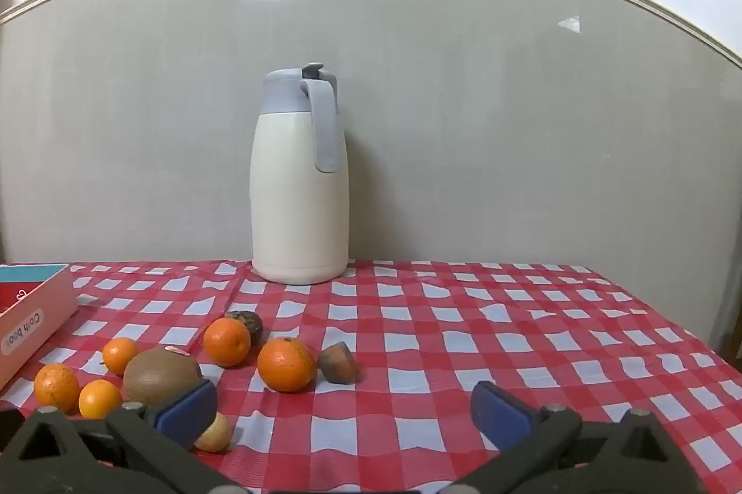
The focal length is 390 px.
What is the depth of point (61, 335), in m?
0.335
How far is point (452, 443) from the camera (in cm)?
23.0
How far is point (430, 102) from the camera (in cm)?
52.5
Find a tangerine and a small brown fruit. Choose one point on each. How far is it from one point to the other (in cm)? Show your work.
Tangerine: pixel (283, 362), depth ≈ 27.1 cm
Small brown fruit: pixel (336, 360), depth ≈ 28.4 cm
Difference in the image plane ≈ 3.7 cm
Depth difference = 28.4 − 27.1 = 1.3 cm
Straight-line distance = √(difference in the image plane² + depth difference²) = √(3.7² + 1.3²) = 3.9 cm
